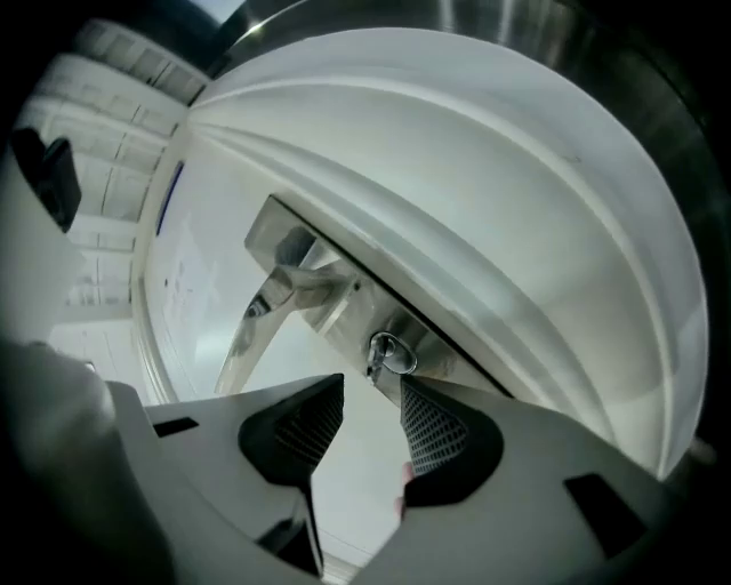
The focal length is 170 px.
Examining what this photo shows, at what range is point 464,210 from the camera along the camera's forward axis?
8.0cm

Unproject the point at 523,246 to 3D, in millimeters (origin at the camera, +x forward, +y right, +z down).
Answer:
(71, 82, -24)

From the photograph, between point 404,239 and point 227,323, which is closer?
point 404,239

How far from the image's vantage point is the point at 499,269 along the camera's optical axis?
0.08 m

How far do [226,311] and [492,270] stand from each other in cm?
28.6

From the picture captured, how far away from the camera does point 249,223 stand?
0.17 m

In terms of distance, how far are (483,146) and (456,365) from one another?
141 millimetres

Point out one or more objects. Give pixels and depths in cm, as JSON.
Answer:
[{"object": "silver lever handle", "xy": [264, 322], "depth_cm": 9.6}, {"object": "brushed-metal lock plate", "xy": [342, 301], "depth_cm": 13.5}, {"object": "small silver key", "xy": [391, 354], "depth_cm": 12.7}]

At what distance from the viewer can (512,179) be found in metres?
0.06

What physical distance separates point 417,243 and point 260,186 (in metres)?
0.20

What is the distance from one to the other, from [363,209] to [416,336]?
0.311 feet

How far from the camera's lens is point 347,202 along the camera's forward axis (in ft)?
0.35

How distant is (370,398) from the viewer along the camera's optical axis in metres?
0.14

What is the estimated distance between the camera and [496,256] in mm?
79

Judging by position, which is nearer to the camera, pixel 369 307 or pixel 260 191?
pixel 369 307

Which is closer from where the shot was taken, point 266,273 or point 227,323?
point 266,273

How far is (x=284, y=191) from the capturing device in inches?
6.15

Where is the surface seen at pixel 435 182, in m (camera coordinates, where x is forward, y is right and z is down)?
(0.082, 0.037, -0.061)
